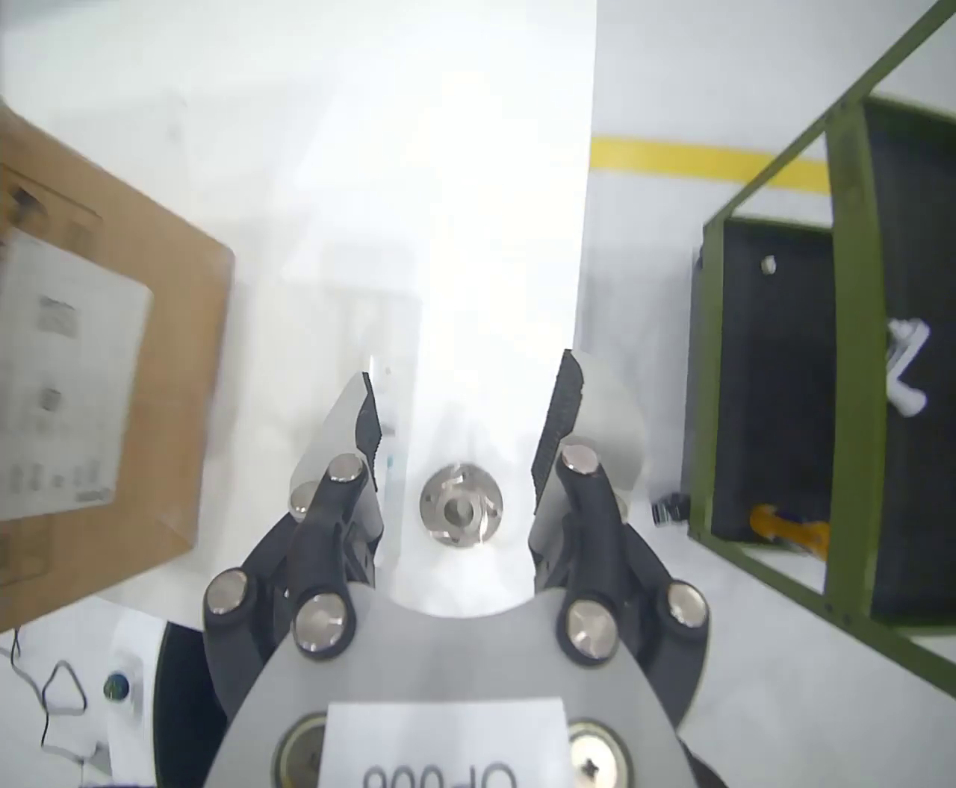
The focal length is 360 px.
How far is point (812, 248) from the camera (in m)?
0.69
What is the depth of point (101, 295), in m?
0.18
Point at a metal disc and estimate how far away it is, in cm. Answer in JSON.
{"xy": [461, 513], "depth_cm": 24.3}
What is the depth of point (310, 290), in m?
0.27
